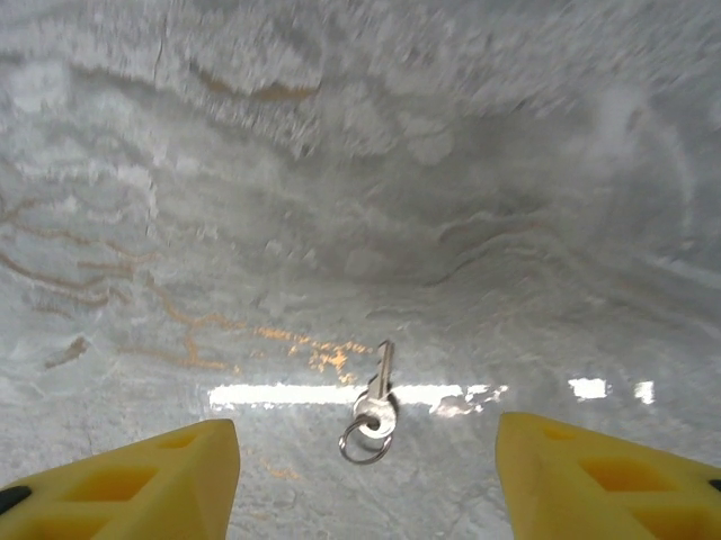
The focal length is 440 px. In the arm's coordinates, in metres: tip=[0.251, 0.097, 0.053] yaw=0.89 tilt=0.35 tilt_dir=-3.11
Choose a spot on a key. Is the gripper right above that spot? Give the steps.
Key: pixel (381, 388)
Spot straight below the gripper: (398, 363)
Offset right in the picture ≈ -0.005 m
Offset up in the picture ≈ -0.008 m
Picture right, in the arm's axes = (cos(yaw), sin(yaw)) = (cos(0.89), sin(0.89)) = (0.629, 0.777)
Picture up, in the arm's axes = (-sin(yaw), cos(yaw)) = (-0.777, 0.629)
Move = offset right × picture right + offset up × picture up = -0.005 × (0.629, 0.777) + (-0.008) × (-0.777, 0.629) = (0.003, -0.009) m
Target = tip + move = (0.251, 0.097) + (0.003, -0.009) = (0.254, 0.088) m
Length of the move = √(0.003² + (-0.009)²) = 0.009 m
Lined up (within 0.02 m)? 0.009 < 0.02, so yes
